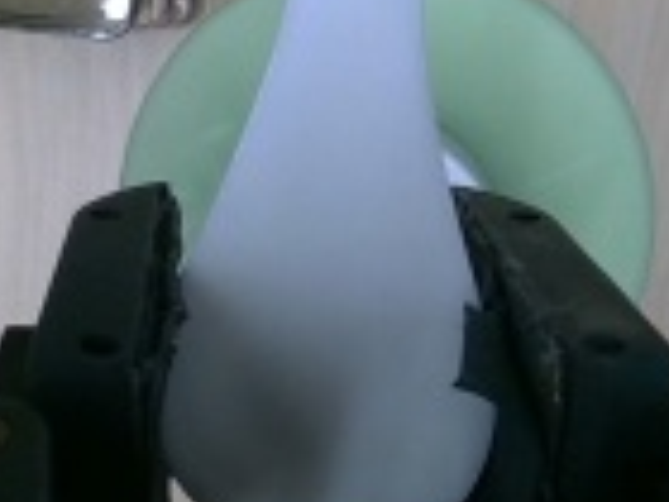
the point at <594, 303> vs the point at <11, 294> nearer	The point at <594, 303>
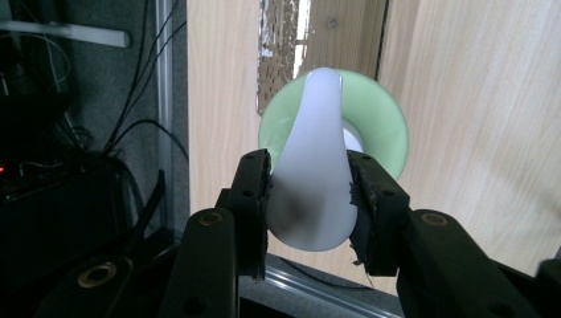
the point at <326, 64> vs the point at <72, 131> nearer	The point at <326, 64>
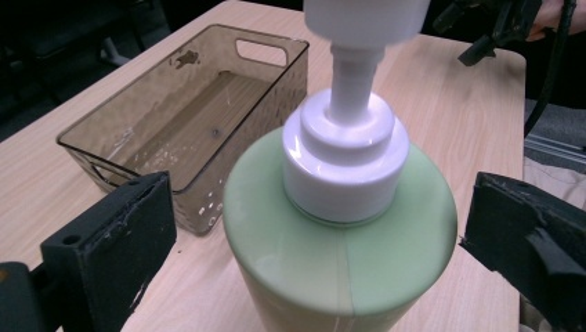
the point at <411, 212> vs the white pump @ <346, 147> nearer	The white pump @ <346, 147>
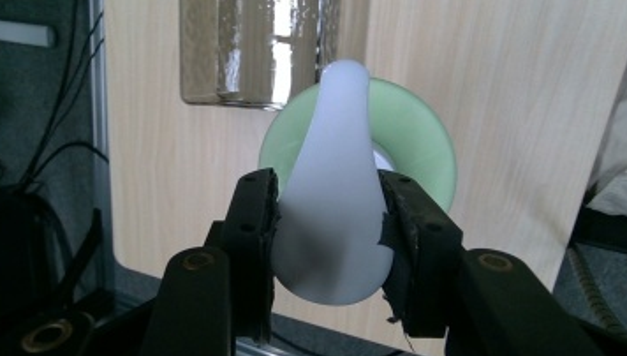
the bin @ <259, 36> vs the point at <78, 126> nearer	The bin @ <259, 36>
